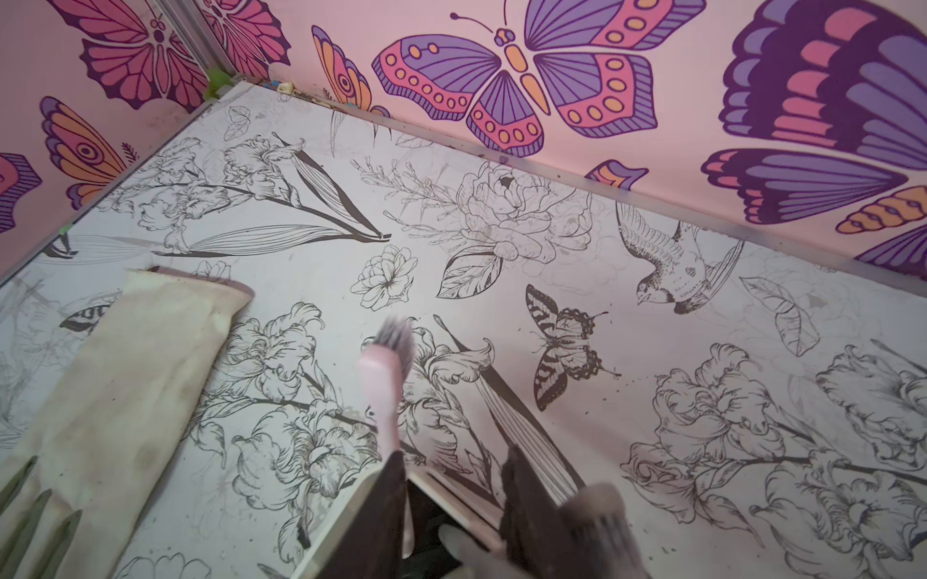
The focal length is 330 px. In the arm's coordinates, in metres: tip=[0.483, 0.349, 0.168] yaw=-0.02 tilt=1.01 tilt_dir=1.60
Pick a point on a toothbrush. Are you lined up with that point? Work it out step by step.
Toothbrush: at (387, 356)
Going straight down, the gripper lands at: (474, 485)
Offset right in the picture ≈ -0.014 m
Offset up in the picture ≈ 0.021 m
Picture right, in the arm's axes = (cos(yaw), sin(yaw)) = (cos(-0.02), sin(-0.02)) = (1.000, -0.020)
Picture up, in the arm's axes = (-sin(yaw), cos(yaw)) = (0.020, 1.000)
Move = offset right × picture right + offset up × picture up = -0.014 × (1.000, -0.020) + 0.021 × (0.020, 1.000) = (-0.014, 0.021) m
Target = tip + move = (0.483, 0.349) + (-0.014, 0.021) = (0.469, 0.370) m
Length of the move = √((-0.014)² + 0.021²) = 0.025 m
Lined up (within 0.02 m)? 0.025 ≥ 0.02, so no
